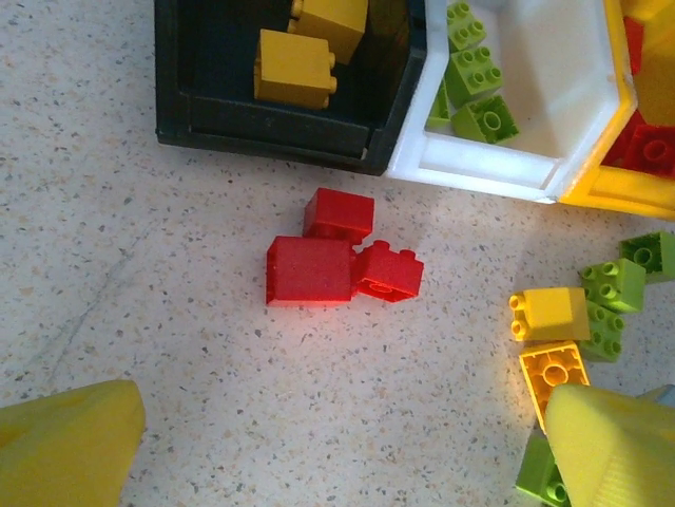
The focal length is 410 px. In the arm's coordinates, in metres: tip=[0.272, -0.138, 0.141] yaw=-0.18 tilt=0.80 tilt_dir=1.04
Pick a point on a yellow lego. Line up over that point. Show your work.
Yellow lego: at (546, 314)
Spot straight below the gripper: (259, 380)
Gap right in the picture ~ 0.168 m
Gap up in the picture ~ 0.039 m
Picture right, in the arm's axes = (cos(yaw), sin(yaw)) = (cos(-0.18), sin(-0.18)) = (0.984, -0.179)
Picture up, in the arm's axes = (-sin(yaw), cos(yaw)) = (0.179, 0.984)
Move = gap right * picture right + gap up * picture up = 0.168 * (0.984, -0.179) + 0.039 * (0.179, 0.984) = (0.172, 0.008) m
Goal = tip + move = (0.272, -0.138) + (0.172, 0.008) = (0.444, -0.130) m
Distance to move = sqrt(0.172**2 + 0.008**2) = 0.172 m
Lined up before moving (within 0.02 m)? 0.172 >= 0.02, so no
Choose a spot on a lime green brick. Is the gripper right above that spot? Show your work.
Lime green brick: at (650, 250)
Spot straight below the gripper: (259, 380)
Gap right in the picture ~ 0.267 m
Gap up in the picture ~ 0.088 m
Picture right, in the arm's axes = (cos(yaw), sin(yaw)) = (cos(-0.18), sin(-0.18)) = (0.984, -0.179)
Picture up, in the arm's axes = (-sin(yaw), cos(yaw)) = (0.179, 0.984)
Move = gap right * picture right + gap up * picture up = 0.267 * (0.984, -0.179) + 0.088 * (0.179, 0.984) = (0.278, 0.039) m
Goal = tip + move = (0.272, -0.138) + (0.278, 0.039) = (0.550, -0.099) m
Distance to move = sqrt(0.278**2 + 0.039**2) = 0.281 m
Lined up (within 0.02 m)? 0.281 >= 0.02, so no
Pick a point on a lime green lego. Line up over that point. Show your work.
Lime green lego: at (613, 284)
Spot straight below the gripper: (259, 380)
Gap right in the picture ~ 0.223 m
Gap up in the picture ~ 0.060 m
Picture right, in the arm's axes = (cos(yaw), sin(yaw)) = (cos(-0.18), sin(-0.18)) = (0.984, -0.179)
Picture up, in the arm's axes = (-sin(yaw), cos(yaw)) = (0.179, 0.984)
Move = gap right * picture right + gap up * picture up = 0.223 * (0.984, -0.179) + 0.060 * (0.179, 0.984) = (0.230, 0.019) m
Goal = tip + move = (0.272, -0.138) + (0.230, 0.019) = (0.502, -0.119) m
Distance to move = sqrt(0.230**2 + 0.019**2) = 0.231 m
Lined up before moving (within 0.02 m)? 0.231 >= 0.02, so no
